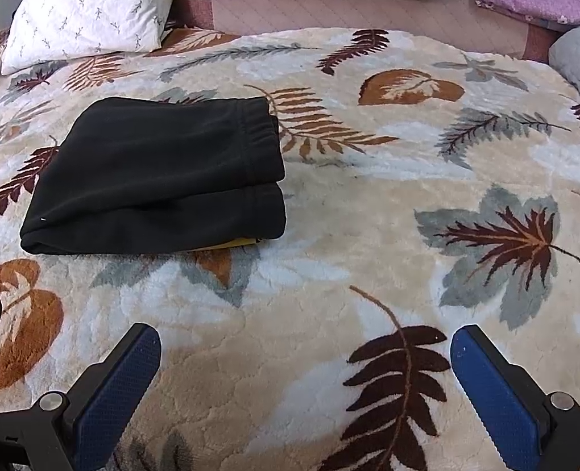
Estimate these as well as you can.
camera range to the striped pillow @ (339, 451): No striped pillow in view.
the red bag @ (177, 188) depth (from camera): Not in the image.
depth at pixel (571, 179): 28cm.
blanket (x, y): (409, 244)
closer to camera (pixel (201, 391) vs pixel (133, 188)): Pixel (201, 391).
